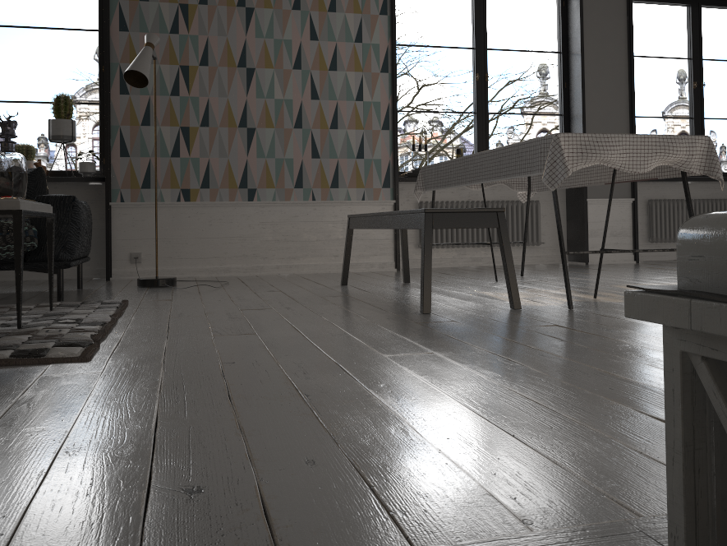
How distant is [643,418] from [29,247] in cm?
339

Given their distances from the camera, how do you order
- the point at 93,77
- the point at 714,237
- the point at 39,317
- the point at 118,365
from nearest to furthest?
the point at 714,237
the point at 118,365
the point at 39,317
the point at 93,77

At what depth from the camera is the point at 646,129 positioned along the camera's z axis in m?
41.7

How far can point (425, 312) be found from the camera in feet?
10.4

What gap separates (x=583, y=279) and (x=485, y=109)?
2.22 m

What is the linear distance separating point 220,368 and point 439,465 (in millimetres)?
985

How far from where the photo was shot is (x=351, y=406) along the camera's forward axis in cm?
158

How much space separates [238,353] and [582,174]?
2948mm

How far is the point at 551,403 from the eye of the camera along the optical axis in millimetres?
1576

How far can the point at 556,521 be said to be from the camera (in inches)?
38.3

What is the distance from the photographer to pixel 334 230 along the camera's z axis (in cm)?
603

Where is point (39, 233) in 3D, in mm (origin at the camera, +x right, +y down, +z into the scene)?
(-1774, -214, 3976)

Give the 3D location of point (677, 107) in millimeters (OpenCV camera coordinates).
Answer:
(18514, -9745, 42121)

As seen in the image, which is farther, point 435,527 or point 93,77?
point 93,77

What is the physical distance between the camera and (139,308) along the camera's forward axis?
356cm

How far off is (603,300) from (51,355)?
252 cm

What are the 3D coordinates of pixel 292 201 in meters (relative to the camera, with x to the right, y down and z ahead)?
(-0.59, -0.59, 5.93)

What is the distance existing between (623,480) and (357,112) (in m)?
5.20

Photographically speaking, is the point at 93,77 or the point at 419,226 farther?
the point at 93,77

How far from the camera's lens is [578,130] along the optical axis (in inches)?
258

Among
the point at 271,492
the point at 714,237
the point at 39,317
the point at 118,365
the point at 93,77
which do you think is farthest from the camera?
the point at 93,77

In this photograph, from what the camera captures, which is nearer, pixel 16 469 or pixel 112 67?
pixel 16 469

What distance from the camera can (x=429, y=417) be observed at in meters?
1.49
